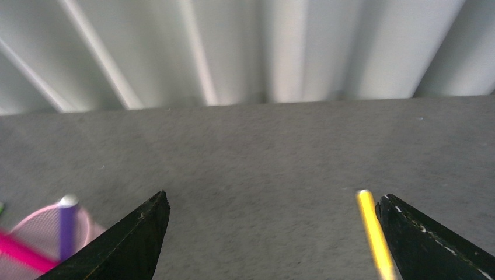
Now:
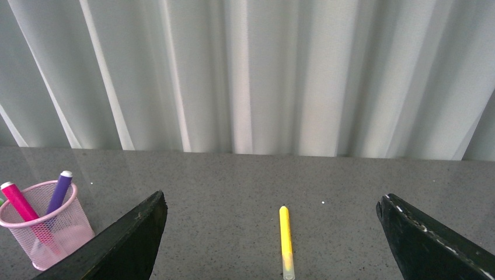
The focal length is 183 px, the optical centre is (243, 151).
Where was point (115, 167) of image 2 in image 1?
[126, 138]
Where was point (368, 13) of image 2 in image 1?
out of view
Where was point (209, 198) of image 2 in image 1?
[260, 178]
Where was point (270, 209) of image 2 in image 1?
[344, 191]
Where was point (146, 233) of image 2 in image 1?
on the gripper
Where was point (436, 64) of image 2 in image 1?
out of view
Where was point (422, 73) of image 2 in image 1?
out of view
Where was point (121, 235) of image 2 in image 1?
on the gripper
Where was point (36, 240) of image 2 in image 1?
out of view
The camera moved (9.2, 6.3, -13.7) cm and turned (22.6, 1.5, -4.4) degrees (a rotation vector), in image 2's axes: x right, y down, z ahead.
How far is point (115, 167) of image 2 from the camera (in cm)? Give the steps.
In image 1: (126, 138)
Lens distortion: small
Without the rotation = (126, 138) rotated by (-22.6, -1.5, 4.4) degrees = (113, 203)
Disparity in y = 203 - 167 = 36 px
Pixels from centre = 203 - 151 = 52 px
Depth = (focal length * move down - pixels from centre * move ahead) / disparity = (183 * 6.3 - 52 * (-13.7)) / 36 = (1152.9 - (-712.4)) / 36 = 1865.3 / 36 = 51.8 cm
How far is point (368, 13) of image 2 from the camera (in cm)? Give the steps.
In image 1: out of view, so can't triangulate
Depth ~ 40.4 cm
